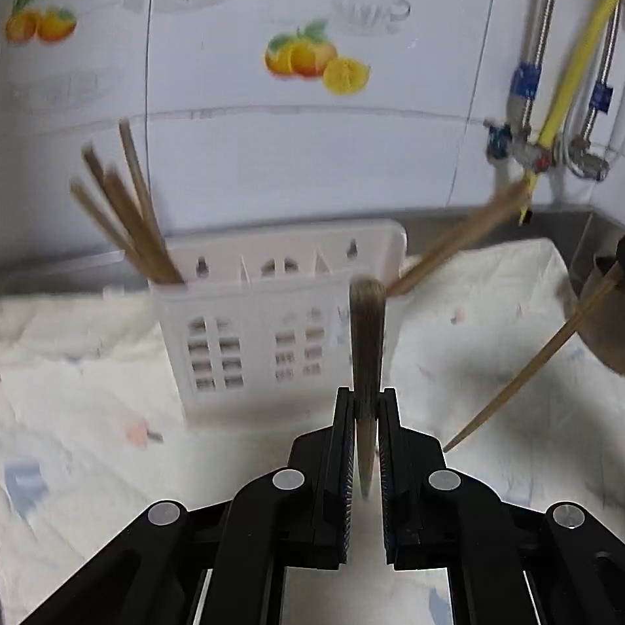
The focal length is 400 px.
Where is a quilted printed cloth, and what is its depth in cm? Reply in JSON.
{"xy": [545, 476], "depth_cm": 30.6}
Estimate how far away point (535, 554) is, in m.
0.063
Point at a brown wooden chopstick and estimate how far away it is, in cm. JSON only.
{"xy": [367, 326], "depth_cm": 9.2}
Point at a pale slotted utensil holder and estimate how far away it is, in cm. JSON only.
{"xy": [258, 326], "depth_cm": 26.2}
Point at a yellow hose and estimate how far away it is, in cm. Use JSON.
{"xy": [586, 46], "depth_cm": 35.0}
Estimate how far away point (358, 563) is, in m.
0.234
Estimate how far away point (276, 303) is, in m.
0.256
